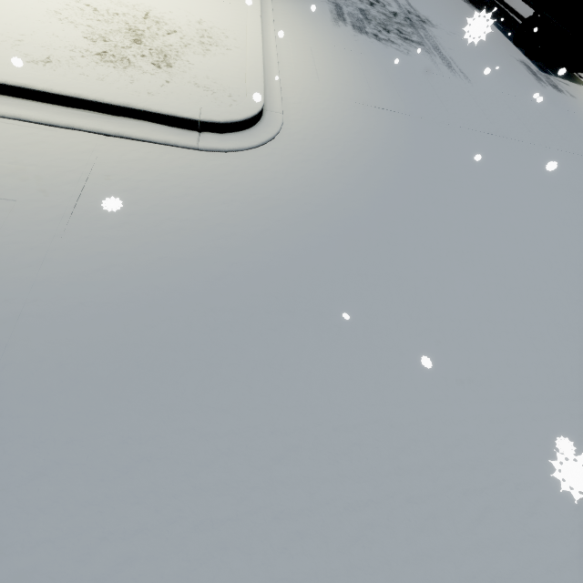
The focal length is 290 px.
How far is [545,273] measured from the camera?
201 inches

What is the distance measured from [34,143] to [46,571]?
468cm

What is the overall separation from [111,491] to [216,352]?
1.35 meters

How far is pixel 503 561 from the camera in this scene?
105 inches

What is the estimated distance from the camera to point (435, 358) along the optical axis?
3646 mm

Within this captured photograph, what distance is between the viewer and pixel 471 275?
15.1ft

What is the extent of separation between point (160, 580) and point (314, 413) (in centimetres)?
169

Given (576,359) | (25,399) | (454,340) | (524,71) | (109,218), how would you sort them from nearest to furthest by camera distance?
(25,399) → (109,218) → (454,340) → (576,359) → (524,71)

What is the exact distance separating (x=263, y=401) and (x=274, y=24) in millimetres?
9914

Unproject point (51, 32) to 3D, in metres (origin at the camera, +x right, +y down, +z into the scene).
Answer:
(-3.99, -4.31, 4.85)

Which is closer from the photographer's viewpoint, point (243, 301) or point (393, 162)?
point (243, 301)

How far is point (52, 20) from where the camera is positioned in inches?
199

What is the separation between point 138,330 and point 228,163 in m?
2.97

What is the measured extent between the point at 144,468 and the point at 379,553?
212 centimetres

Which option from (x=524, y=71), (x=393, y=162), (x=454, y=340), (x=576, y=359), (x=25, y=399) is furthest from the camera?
(x=524, y=71)

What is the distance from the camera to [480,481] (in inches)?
118

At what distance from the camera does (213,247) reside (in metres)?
3.70

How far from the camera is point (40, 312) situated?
111 inches

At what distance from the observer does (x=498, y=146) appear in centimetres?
741

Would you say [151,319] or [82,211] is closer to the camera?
[151,319]

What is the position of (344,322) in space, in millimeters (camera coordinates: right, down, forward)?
(658, 388, 3600)

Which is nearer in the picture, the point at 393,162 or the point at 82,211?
the point at 82,211

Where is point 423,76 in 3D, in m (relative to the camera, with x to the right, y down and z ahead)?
(3.93, -6.44, 8.71)
